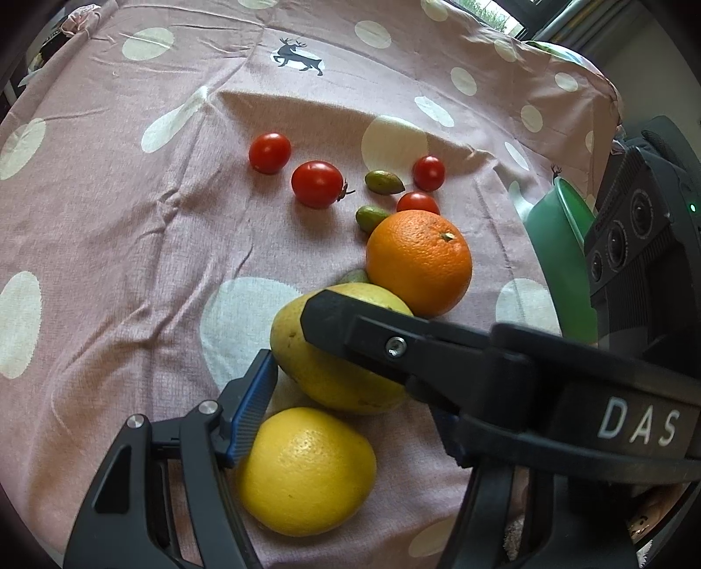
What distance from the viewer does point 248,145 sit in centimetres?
16.1

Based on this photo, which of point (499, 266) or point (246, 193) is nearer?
point (246, 193)

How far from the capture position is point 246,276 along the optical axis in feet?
0.438

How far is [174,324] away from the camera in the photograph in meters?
0.089

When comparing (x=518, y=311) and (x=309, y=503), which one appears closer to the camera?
(x=309, y=503)

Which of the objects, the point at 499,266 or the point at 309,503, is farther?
the point at 499,266

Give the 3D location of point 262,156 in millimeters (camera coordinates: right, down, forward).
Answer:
(-57, -83, 151)

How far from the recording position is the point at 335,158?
18.9 centimetres

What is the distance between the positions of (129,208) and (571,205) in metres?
0.447

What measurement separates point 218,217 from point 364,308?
10.6 centimetres

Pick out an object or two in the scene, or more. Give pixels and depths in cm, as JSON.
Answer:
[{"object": "lemon", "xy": [307, 471], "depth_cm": 6.7}, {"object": "cloth", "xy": [132, 241], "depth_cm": 9.1}]

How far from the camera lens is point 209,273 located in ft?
0.373

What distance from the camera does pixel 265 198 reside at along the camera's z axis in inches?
6.22

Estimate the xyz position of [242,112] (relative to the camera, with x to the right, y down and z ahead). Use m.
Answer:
(-0.079, -0.127, 0.154)

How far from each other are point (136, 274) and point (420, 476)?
162 mm

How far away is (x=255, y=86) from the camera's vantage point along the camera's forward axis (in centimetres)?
17.2

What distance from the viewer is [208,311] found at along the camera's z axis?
0.354 ft

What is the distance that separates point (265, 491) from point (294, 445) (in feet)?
0.063
